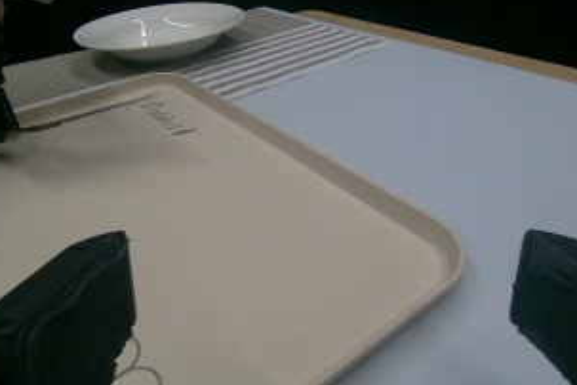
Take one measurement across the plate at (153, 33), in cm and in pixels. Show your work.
Actual span: about 18.9 cm
Edge pixels: (75, 41), (231, 27)
Span in the image = sqrt((231 - 75)^2 + (41 - 27)^2) = 157 px
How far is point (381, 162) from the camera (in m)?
0.304
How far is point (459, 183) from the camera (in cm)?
27.8
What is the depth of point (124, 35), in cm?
55.3
